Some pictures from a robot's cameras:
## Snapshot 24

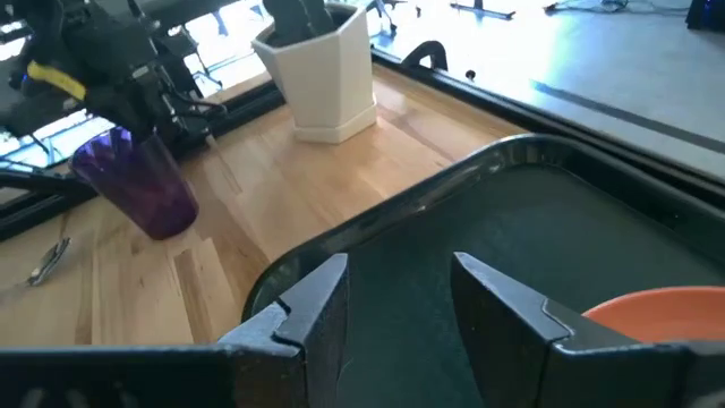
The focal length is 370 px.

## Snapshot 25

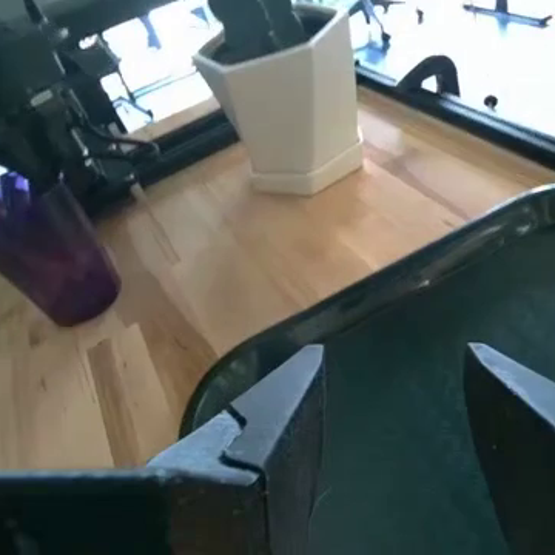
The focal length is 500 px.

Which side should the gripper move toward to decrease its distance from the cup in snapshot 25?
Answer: left
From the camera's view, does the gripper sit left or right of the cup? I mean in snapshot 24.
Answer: right
